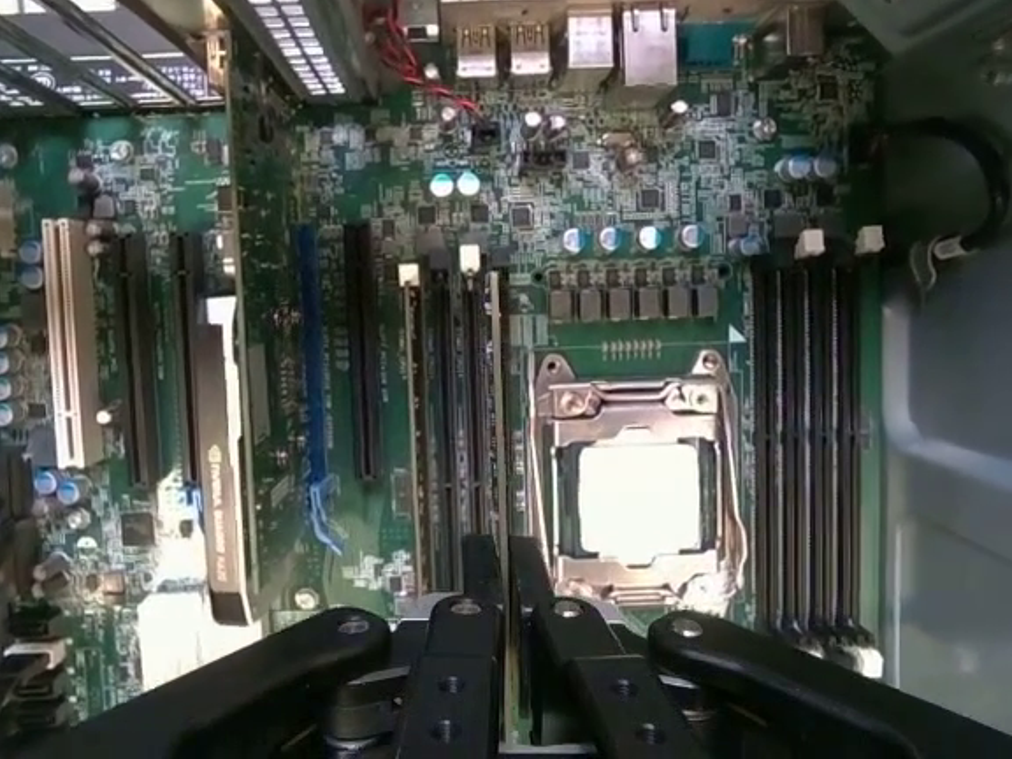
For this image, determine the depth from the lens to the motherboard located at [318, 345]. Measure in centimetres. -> around 24.8 centimetres
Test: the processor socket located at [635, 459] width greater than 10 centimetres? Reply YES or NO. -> NO
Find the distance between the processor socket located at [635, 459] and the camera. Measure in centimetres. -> around 24.5 centimetres
